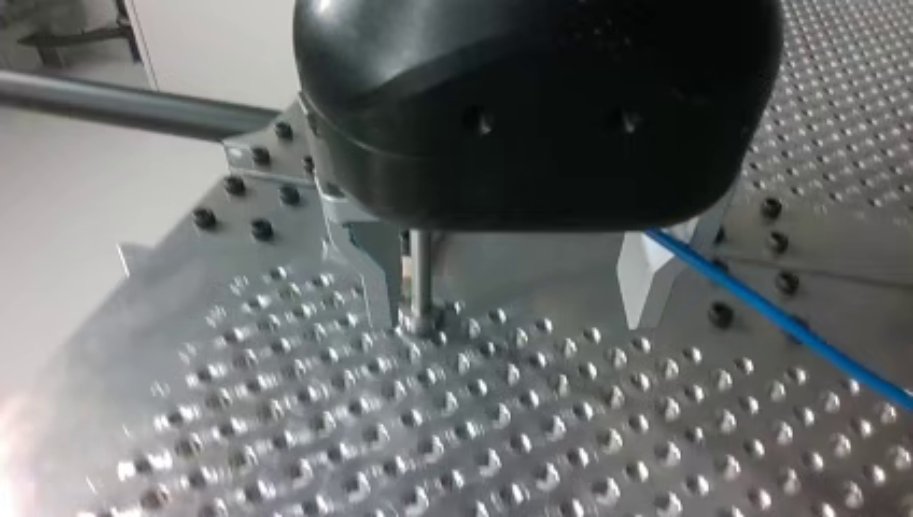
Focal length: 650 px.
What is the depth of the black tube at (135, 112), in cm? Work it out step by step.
True size ≈ 2.5 cm
Edges: (133, 126), (139, 92)
Size in pixels = √((139 - 133)² + (126 - 92)²) = 35 px
Distance = focal length × true size / size in pixels = 650 × 2.5 / 35 = 46.4 cm
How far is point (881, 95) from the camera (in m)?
0.456
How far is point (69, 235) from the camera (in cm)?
144.3
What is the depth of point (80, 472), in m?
0.218
